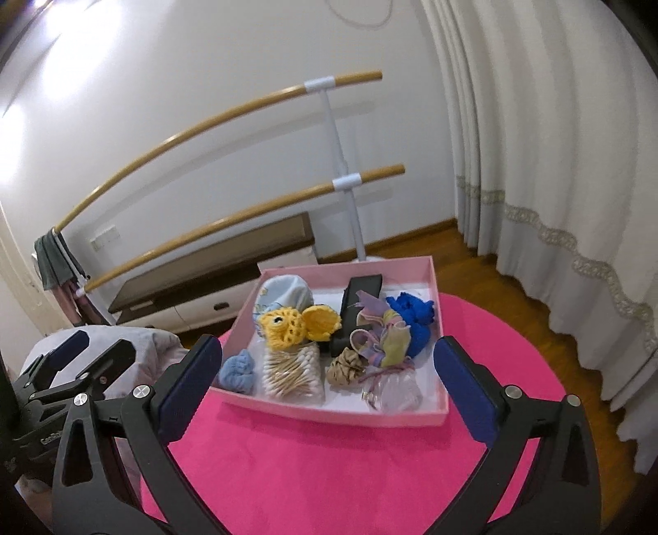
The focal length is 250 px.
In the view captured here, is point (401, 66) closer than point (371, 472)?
No

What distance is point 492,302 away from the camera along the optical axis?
108.0 cm

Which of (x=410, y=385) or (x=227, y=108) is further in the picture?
(x=227, y=108)

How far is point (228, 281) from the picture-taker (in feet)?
4.253

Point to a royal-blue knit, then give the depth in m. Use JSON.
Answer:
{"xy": [413, 317], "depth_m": 0.287}

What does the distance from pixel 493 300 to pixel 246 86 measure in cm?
165.7

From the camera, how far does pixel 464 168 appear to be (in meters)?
1.229

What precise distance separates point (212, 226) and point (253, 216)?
203mm

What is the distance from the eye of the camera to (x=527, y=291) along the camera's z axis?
981mm

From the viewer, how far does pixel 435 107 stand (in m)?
1.186

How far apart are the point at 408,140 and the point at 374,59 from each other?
20.55 inches

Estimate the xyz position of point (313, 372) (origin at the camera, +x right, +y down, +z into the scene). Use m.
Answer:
(-0.015, 0.122, 0.274)

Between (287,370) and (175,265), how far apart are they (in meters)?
1.449

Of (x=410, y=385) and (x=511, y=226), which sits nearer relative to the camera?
(x=410, y=385)

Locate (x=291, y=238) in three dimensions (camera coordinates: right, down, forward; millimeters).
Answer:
(-170, -134, 1248)

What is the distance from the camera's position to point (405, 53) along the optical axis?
3.245ft

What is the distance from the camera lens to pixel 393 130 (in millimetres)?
1253

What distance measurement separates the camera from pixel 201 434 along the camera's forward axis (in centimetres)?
25.4
